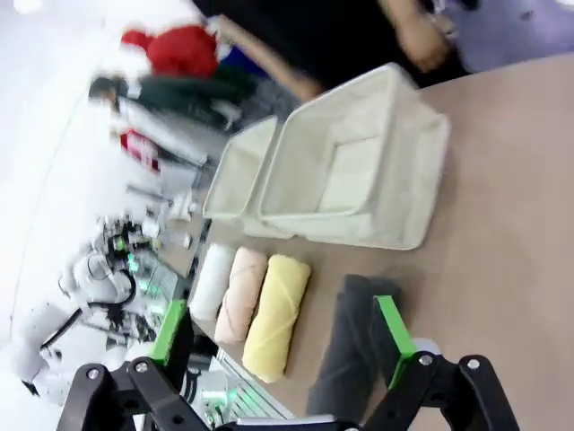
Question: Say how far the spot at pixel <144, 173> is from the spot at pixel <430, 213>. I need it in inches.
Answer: 174.3 inches

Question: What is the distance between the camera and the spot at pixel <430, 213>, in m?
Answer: 0.409 metres

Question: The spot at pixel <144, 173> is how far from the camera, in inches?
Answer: 164.7 inches

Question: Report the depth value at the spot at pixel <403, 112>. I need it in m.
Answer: 0.386 metres

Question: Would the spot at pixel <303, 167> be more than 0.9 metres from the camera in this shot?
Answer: no

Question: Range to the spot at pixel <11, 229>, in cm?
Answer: 314.3 centimetres

